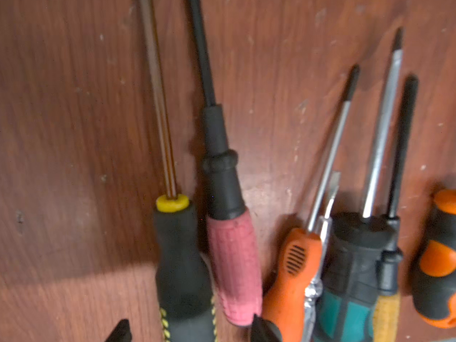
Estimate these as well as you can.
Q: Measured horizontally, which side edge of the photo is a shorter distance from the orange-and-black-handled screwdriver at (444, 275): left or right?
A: Right.
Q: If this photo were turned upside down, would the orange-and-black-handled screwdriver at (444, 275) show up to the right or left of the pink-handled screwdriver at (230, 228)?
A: Left.
